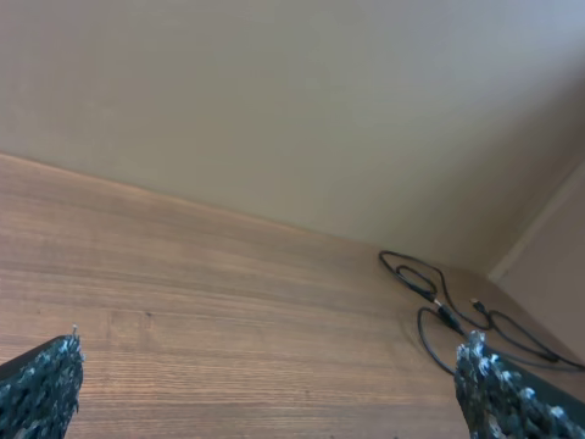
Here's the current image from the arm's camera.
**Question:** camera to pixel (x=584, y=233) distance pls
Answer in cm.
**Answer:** Maybe 90.8 centimetres.

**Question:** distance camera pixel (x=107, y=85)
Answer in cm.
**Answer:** The camera is 53.2 centimetres from pixel (x=107, y=85).

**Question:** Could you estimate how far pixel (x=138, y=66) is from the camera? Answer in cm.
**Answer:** 53.3 centimetres from the camera.

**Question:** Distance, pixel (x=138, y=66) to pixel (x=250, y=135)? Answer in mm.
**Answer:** Estimated: 195 millimetres.

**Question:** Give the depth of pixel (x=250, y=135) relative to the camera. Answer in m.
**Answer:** Around 0.641 metres.

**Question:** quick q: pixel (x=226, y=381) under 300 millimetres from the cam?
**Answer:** no

